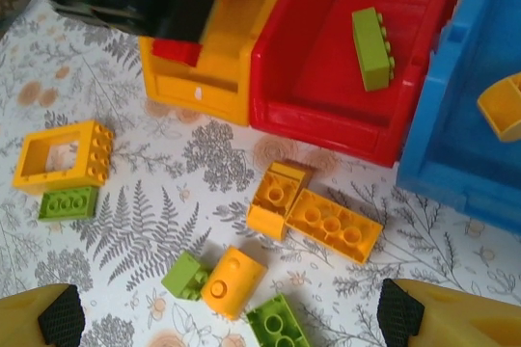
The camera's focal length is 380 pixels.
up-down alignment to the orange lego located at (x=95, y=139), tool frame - Down by 3 inches.
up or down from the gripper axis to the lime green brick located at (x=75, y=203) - Down.
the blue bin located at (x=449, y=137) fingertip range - 10 inches.
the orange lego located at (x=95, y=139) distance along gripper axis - 11 inches.
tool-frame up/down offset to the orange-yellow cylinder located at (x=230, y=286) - Down by 5 inches.
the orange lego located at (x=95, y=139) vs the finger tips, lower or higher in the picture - Higher.
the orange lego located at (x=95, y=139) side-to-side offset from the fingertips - Left by 5 inches.
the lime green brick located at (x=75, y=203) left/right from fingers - Left by 6 inches.
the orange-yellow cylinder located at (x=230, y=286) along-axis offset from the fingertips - 6 inches.
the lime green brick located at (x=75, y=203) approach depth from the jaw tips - 10 inches.
